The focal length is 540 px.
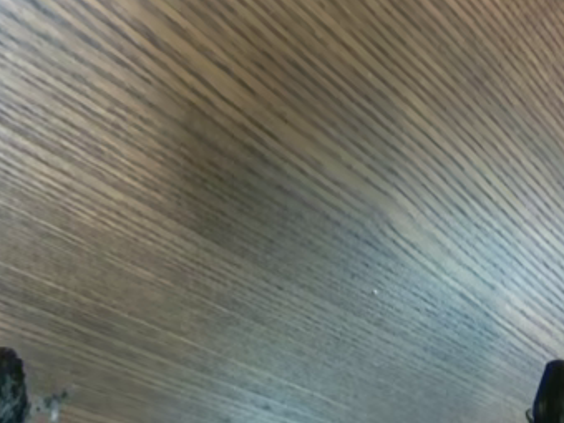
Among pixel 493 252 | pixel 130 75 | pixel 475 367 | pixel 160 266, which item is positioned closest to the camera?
pixel 130 75

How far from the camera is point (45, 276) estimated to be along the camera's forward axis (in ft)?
0.46

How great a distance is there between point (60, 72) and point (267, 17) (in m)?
0.05

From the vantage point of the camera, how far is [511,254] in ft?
0.58

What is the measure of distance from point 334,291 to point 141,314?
57mm

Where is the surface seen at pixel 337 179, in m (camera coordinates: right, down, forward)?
(0.015, -0.009, 0.150)

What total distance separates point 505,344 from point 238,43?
0.14 meters

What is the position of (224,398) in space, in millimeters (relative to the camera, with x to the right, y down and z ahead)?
(-18, 60, 175)

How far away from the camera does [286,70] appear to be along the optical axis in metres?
0.13

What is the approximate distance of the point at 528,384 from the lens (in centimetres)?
21.0

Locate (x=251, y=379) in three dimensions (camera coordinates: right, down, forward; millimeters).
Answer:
(-10, 53, 174)

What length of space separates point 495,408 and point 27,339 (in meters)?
0.17

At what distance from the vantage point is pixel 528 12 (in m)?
0.14

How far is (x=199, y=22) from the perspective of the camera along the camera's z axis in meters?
0.12

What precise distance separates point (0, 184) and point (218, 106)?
55 millimetres

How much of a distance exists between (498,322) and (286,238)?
9.0cm

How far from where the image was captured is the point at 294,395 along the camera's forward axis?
18.1cm

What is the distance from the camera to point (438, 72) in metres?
0.14

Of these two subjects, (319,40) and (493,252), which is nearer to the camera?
(319,40)

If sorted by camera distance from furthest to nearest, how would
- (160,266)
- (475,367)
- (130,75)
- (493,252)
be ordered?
(475,367)
(493,252)
(160,266)
(130,75)

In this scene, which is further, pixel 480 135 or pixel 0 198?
pixel 480 135

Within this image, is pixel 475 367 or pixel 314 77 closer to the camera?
pixel 314 77

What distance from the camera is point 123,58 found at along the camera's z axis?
0.12 meters
